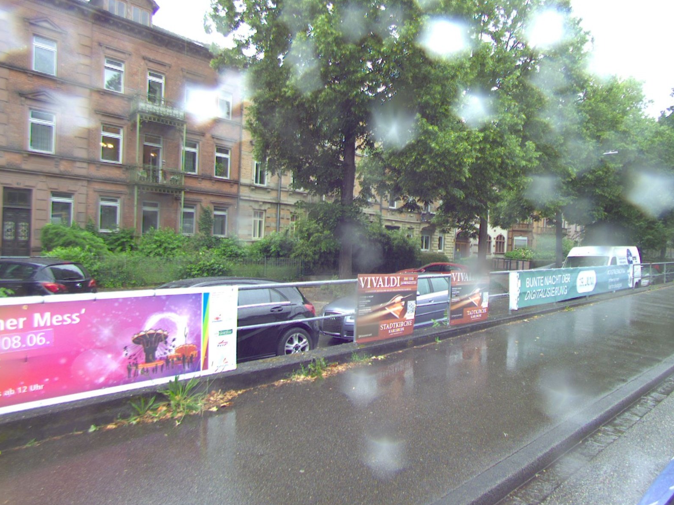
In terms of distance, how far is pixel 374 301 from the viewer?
547cm

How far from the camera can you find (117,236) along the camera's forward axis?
22104 millimetres

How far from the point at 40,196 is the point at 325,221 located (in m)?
14.7

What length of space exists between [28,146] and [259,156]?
39.8ft

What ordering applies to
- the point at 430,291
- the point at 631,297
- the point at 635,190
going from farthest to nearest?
1. the point at 635,190
2. the point at 631,297
3. the point at 430,291

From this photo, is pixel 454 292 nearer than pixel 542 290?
Yes

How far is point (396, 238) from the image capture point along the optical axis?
2713 cm

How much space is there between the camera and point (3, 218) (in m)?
20.0

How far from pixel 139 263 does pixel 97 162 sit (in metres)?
6.21

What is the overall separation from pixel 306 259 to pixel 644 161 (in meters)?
25.1

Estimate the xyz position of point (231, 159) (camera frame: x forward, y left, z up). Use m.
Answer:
(27.22, 6.72, 5.75)

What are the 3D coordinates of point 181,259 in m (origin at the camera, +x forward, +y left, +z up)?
(19.35, 7.05, -0.31)

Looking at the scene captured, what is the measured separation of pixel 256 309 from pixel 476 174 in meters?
10.6

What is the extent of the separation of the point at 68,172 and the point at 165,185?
4.50 metres

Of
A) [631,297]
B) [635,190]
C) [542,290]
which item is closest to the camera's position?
[542,290]

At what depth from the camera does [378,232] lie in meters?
26.8

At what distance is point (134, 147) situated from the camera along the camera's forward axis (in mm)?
23425

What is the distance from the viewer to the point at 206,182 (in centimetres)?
2616

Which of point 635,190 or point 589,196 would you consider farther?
point 635,190

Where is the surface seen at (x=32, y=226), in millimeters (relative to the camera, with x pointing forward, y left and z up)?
(20592, 14529, 1213)

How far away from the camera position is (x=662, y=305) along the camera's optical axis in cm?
1009

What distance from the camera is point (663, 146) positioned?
2855 centimetres

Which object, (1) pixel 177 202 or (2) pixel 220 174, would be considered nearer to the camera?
(1) pixel 177 202
